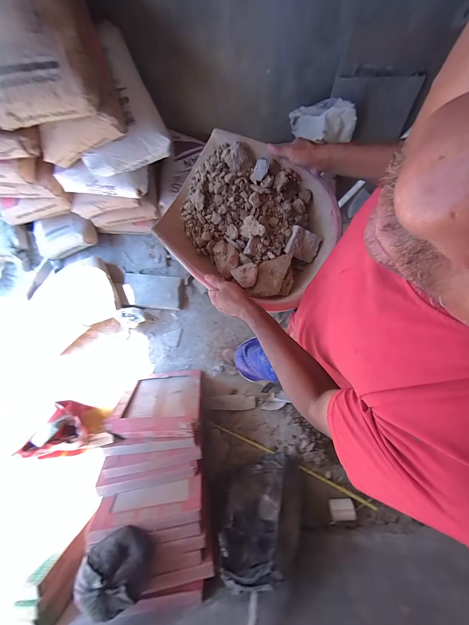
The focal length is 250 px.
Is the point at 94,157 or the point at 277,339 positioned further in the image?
the point at 94,157

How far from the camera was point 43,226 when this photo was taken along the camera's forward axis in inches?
54.15

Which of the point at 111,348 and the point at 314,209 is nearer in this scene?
the point at 314,209

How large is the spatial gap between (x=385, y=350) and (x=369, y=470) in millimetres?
146

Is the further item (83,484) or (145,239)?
(145,239)

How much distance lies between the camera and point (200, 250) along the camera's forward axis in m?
0.65

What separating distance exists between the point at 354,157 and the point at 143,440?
4.010 feet

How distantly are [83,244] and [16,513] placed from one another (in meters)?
1.39

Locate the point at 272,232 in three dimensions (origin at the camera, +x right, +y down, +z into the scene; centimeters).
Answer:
(10.3, -21.1, 66.0)

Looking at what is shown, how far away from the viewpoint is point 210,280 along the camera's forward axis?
561 mm

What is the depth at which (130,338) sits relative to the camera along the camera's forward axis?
1.50 meters

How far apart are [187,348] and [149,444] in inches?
22.34

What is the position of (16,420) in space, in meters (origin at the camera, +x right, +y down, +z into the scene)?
(-1.251, 0.625, 1.413)

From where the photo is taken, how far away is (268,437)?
1.33 meters

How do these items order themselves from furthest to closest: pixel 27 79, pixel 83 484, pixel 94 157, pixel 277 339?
pixel 83 484 → pixel 94 157 → pixel 27 79 → pixel 277 339

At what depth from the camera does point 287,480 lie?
1.08 metres

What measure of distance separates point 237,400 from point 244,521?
55.4 cm

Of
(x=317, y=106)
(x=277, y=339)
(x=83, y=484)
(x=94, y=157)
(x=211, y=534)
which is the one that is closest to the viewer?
(x=277, y=339)

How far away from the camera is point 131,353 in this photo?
1527 millimetres

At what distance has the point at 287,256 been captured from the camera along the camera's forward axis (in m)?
0.64

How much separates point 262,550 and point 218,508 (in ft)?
0.79

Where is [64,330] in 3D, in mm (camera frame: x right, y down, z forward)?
(-977, 105, 1430)

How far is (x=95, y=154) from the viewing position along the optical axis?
3.421 feet
